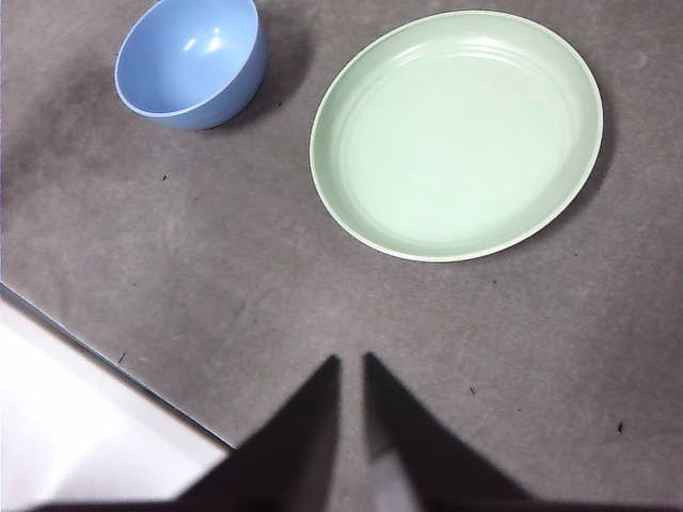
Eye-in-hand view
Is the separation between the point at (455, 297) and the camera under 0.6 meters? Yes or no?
Yes.
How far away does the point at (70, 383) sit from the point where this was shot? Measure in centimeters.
38.4 centimeters.
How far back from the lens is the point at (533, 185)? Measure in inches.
12.9 inches.
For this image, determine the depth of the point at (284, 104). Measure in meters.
0.421 meters.
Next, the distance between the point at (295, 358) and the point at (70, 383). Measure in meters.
0.190 meters.
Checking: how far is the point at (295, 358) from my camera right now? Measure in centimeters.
33.9 centimeters.
